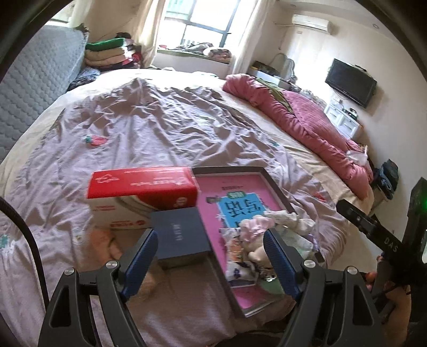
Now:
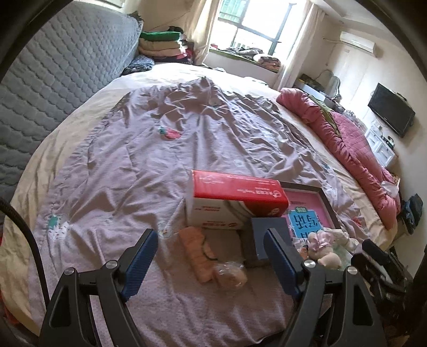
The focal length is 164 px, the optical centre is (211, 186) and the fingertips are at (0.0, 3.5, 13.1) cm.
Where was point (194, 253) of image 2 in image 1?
[103, 256]
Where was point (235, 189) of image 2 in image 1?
[129, 184]
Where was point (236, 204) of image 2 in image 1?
[128, 199]
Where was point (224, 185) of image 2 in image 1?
[118, 182]
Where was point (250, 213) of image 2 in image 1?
[150, 207]
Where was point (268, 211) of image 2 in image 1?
[172, 202]
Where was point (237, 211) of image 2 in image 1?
[133, 206]
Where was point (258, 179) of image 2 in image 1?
[163, 169]
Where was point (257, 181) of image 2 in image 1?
[159, 171]
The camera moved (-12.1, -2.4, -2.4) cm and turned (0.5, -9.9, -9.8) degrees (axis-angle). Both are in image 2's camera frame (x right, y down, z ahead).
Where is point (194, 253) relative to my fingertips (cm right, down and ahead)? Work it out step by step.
In image 1: (103, 256)
Lens distortion: too large to triangulate
Depth ≈ 24.7 cm
Right of the camera ≈ -2.7 cm
Down from the camera ≈ 10.8 cm
From the fingertips = (right, down, depth) - fingertips = (-2.7, 10.8, 24.7) - (0.0, 3.5, 13.1) = (-2.7, 7.3, 11.6) cm
Would closing now pinch that exact spot? no
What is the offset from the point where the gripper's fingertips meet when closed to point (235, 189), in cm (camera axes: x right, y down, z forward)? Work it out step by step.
In image 1: (129, 184)
Lens distortion: too large to triangulate
Depth ≈ 27.0 cm
Right of the camera = (x - centre x) × depth / focal length = (235 - 211) × 27.0 / 164 = 4.0 cm
Down from the camera = (y - centre y) × depth / focal length = (189 - 186) × 27.0 / 164 = 0.5 cm
From the fingertips = (right, down, depth) - fingertips = (4.0, 0.5, 27.0) - (0.0, 3.5, 13.1) = (4.0, -3.0, 13.9) cm
Would closing now pinch that exact spot? no
